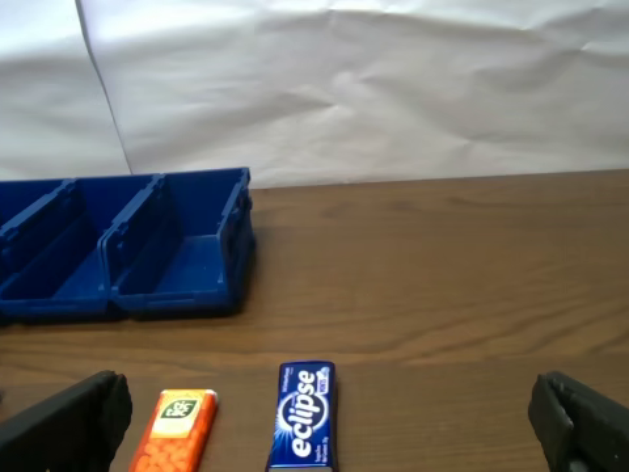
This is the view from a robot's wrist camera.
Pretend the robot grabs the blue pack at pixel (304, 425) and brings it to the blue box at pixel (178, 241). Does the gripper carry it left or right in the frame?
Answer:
left
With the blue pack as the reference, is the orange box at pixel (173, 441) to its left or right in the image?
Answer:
left
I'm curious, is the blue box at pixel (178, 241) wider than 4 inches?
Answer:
yep
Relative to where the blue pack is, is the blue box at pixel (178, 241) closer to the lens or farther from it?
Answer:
farther
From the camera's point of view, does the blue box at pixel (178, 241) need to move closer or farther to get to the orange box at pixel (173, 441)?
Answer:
closer
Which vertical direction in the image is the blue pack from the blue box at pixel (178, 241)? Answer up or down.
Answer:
down
